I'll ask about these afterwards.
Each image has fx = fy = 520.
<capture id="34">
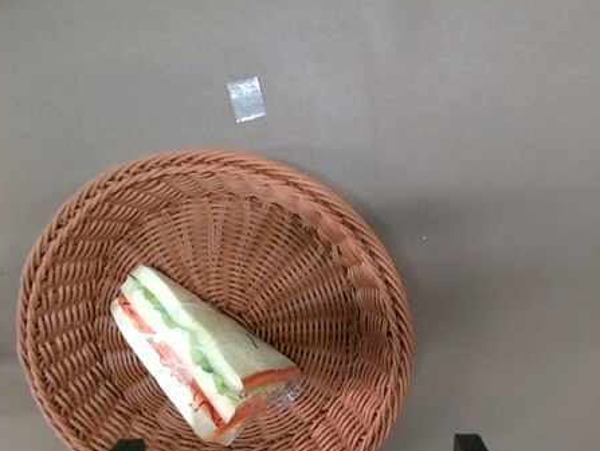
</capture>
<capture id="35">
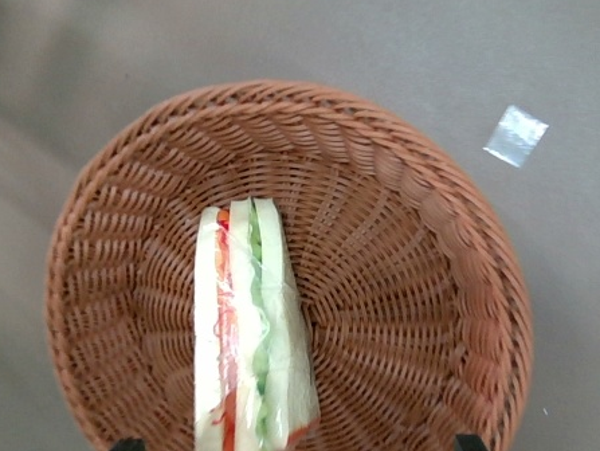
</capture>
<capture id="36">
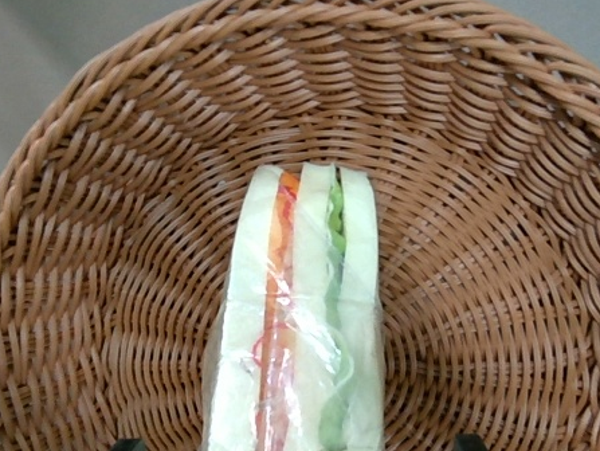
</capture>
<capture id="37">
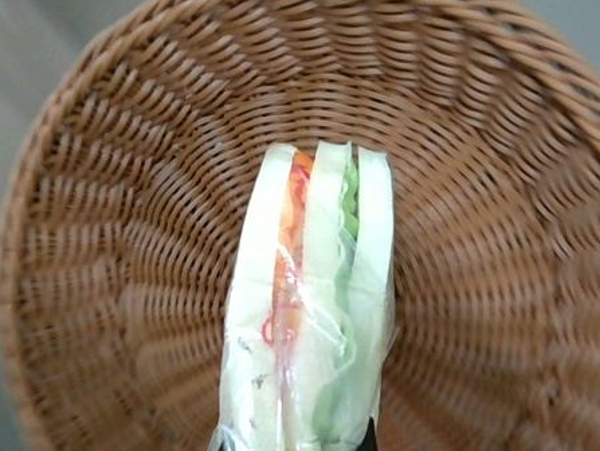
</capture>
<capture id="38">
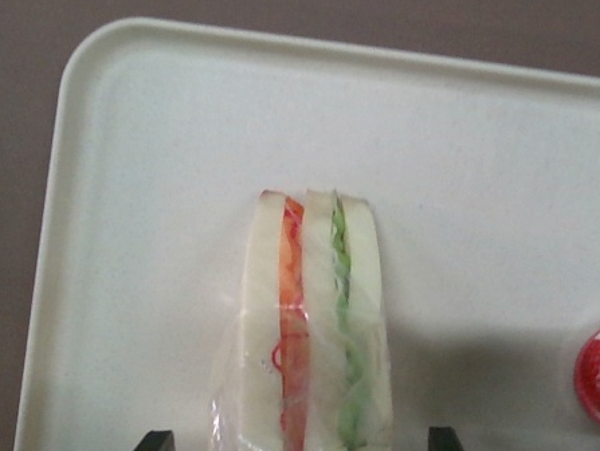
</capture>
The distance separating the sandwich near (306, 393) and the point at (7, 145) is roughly 18.5 centimeters.
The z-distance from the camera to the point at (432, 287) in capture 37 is 24.5 centimeters.
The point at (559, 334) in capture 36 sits 21.1 centimeters from the camera.
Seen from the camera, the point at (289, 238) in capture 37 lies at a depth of 16.5 centimeters.
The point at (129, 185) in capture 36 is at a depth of 23.7 centimeters.
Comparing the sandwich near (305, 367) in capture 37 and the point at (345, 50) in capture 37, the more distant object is the point at (345, 50) in capture 37.
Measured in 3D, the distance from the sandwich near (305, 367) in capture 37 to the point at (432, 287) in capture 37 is 12.4 centimeters.
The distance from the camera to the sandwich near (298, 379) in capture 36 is 14.9 centimeters.
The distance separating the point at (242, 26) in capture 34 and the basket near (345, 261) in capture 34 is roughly 19.4 centimeters.
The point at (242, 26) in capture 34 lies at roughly 40.3 centimeters from the camera.
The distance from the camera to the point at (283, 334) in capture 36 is 15.8 centimeters.
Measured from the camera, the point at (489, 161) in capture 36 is 21.5 centimeters away.
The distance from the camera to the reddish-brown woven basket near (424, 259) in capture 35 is 31.8 centimeters.
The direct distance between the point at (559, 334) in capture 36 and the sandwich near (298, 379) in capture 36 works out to 12.7 centimeters.
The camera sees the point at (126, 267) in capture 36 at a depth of 24.9 centimeters.
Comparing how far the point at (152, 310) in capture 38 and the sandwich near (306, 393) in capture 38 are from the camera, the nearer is the sandwich near (306, 393) in capture 38.
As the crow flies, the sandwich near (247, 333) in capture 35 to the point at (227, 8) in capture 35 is 20.6 centimeters.
